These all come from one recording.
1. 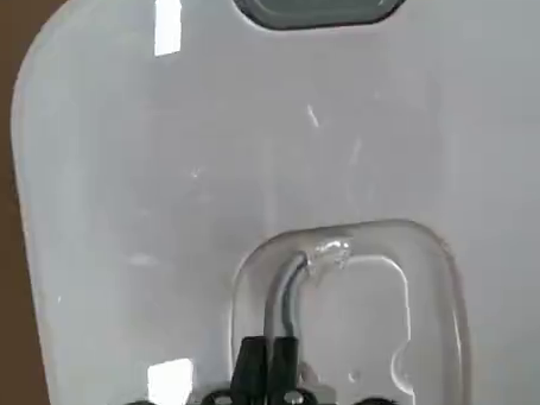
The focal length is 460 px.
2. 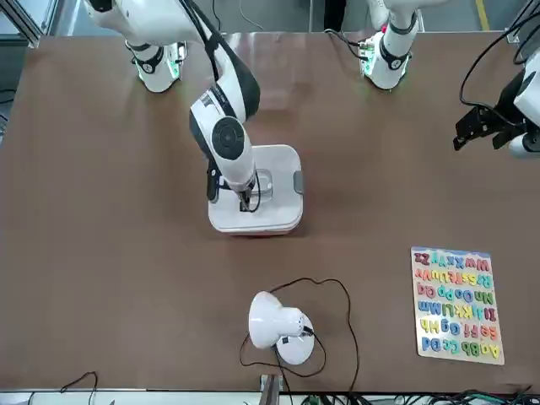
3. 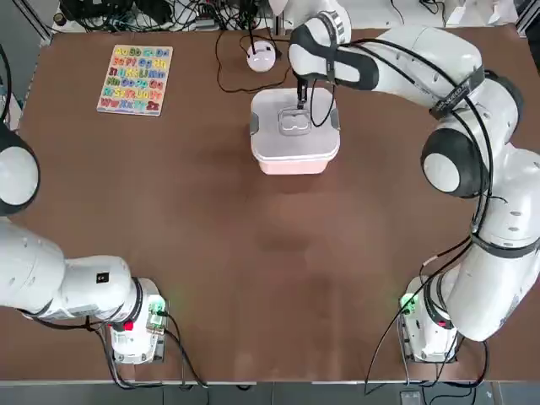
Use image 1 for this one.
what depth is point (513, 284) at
0.183 m
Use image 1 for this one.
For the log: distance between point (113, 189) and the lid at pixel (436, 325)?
0.140 m
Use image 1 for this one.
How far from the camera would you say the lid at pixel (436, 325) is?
0.188 m
